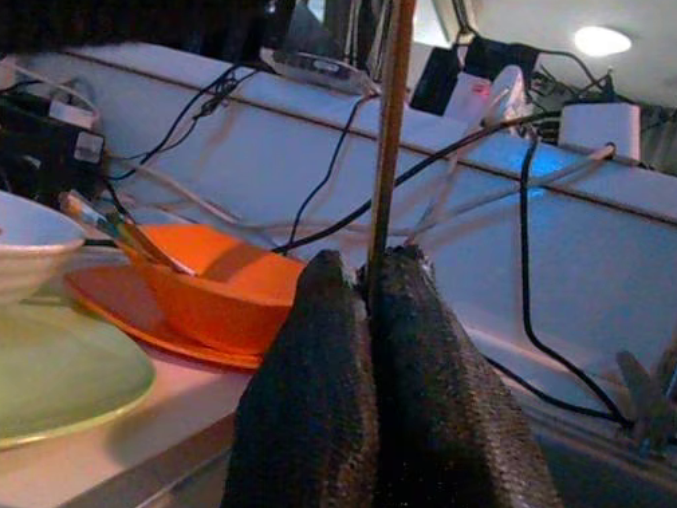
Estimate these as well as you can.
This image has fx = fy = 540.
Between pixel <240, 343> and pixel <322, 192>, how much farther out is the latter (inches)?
That's about 9.0 inches.
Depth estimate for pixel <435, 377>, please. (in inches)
I'd say 2.5 inches.
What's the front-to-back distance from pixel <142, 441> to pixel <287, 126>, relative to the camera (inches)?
Something like 14.3 inches.
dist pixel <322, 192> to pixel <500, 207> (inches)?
It comes to 7.5 inches.
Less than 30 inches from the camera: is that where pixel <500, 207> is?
yep
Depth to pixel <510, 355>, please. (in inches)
It's about 20.5 inches away.
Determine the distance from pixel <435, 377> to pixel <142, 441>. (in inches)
Around 8.6 inches.
